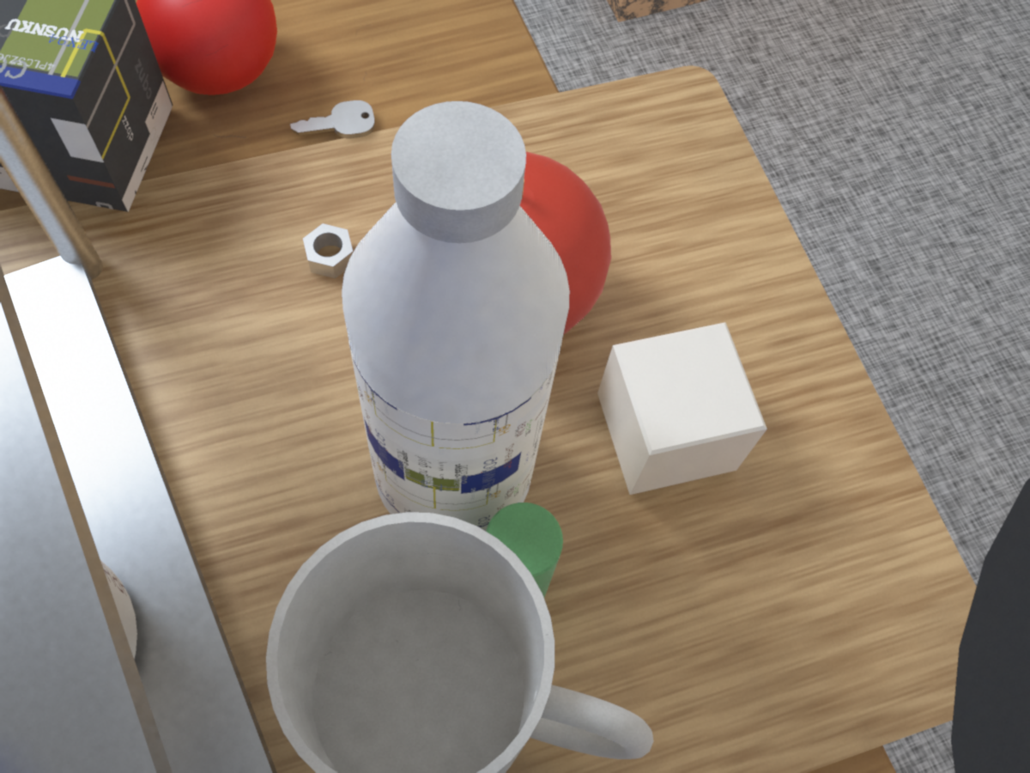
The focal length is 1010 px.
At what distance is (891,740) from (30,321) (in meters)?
0.368

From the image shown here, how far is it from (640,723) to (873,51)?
1.717 metres

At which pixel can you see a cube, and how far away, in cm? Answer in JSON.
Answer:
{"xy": [679, 407], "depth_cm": 36.9}

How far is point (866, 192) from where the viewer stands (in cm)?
162.8

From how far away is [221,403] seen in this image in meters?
0.408

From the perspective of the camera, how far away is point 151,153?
1.494 feet

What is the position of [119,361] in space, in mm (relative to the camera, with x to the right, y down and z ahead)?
(-159, -10, 405)

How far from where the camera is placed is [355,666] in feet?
1.192

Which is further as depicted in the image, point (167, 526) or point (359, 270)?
point (167, 526)

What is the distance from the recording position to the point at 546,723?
338 mm

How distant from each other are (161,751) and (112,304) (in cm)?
27.2

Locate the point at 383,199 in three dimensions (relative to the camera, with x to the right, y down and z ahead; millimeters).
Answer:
(-59, -84, 455)

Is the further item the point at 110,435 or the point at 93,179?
the point at 93,179

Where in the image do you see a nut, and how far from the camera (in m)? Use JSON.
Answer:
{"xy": [324, 240], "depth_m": 0.438}

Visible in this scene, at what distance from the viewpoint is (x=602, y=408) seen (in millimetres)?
417

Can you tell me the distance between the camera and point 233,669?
0.352m

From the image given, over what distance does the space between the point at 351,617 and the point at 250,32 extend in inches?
10.09

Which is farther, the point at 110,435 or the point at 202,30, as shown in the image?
the point at 202,30

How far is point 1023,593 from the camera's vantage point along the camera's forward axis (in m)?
0.114
